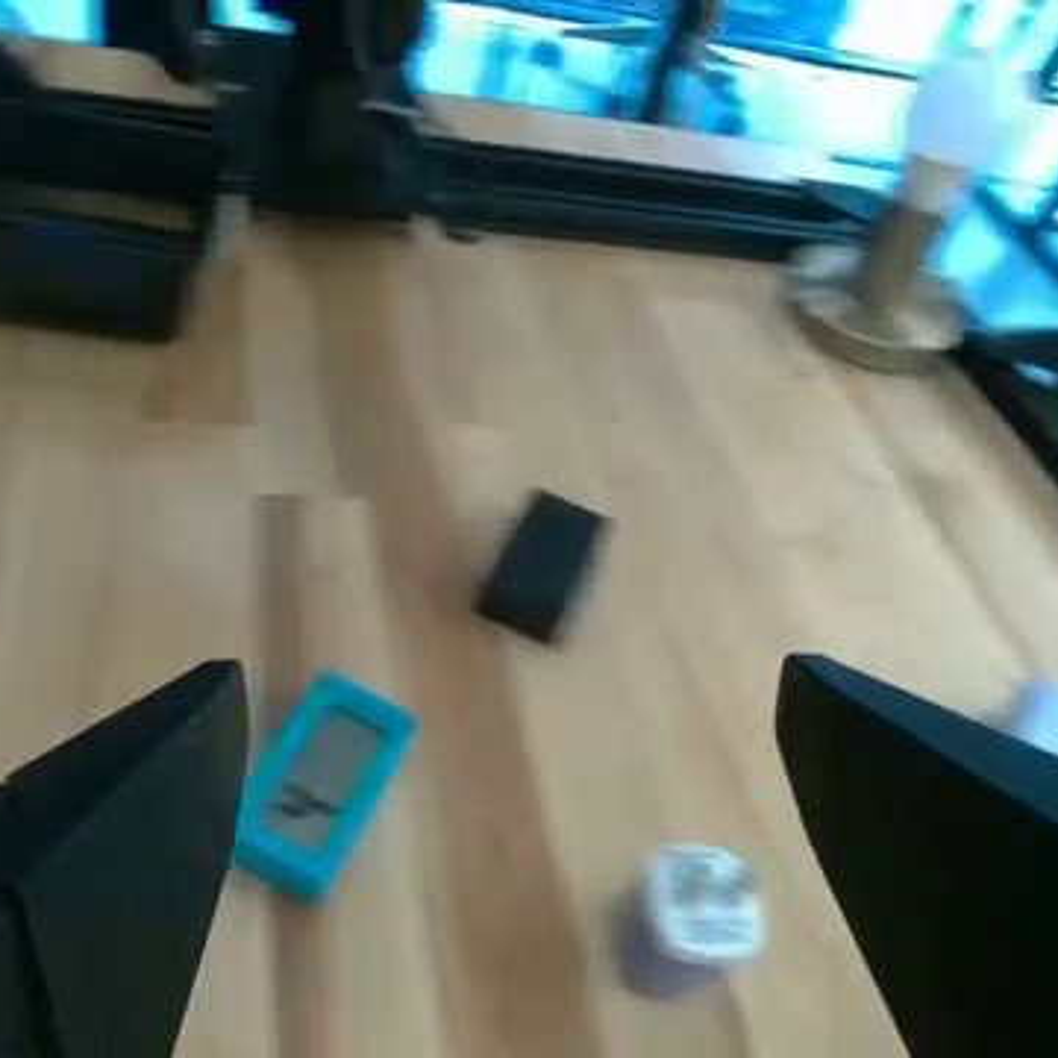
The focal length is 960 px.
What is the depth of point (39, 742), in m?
0.28
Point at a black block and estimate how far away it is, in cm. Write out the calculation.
Location: (536, 577)
Edge pixels: (504, 548), (581, 584)
Apparent span = √((581 − 504)² + (584 − 548)²) = 85 px
Real span ≈ 3.2 cm
Depth = focal length × real span ÷ apparent span = 960 × 3.2 ÷ 85 = 36.1 cm
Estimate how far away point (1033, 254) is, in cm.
300.5
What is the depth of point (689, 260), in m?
0.58
